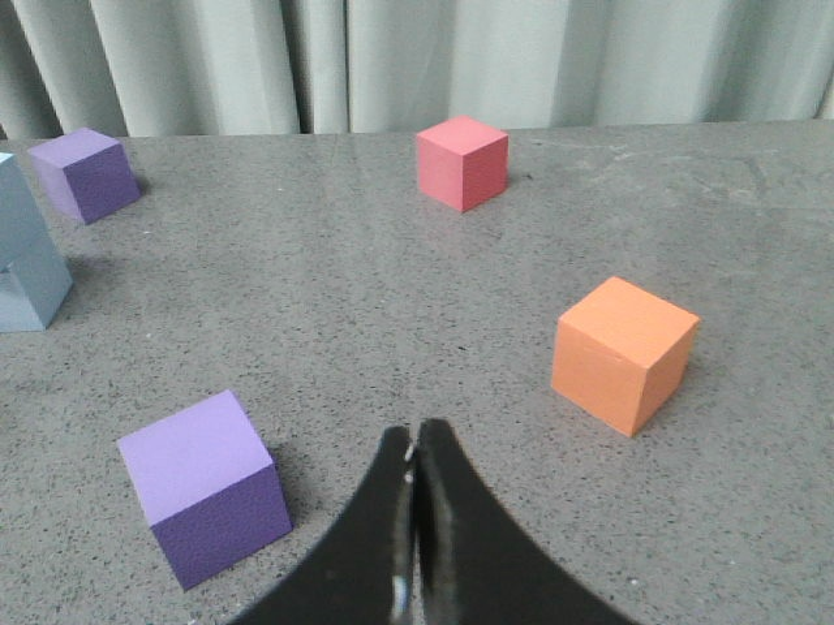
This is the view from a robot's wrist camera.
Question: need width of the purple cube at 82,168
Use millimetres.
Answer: 78 millimetres

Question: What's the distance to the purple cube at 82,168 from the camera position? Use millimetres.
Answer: 572 millimetres

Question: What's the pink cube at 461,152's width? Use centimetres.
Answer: 8 centimetres

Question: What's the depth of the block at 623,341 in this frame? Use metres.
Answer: 0.37 metres

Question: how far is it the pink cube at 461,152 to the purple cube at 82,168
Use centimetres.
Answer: 34 centimetres

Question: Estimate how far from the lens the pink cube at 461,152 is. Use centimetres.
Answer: 56 centimetres

